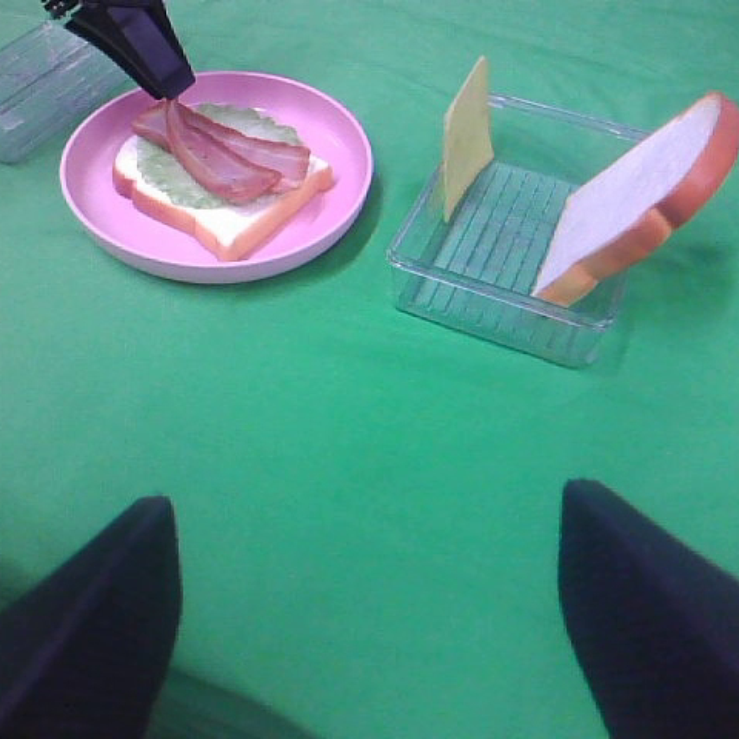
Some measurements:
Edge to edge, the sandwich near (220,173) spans 12.7 cm.
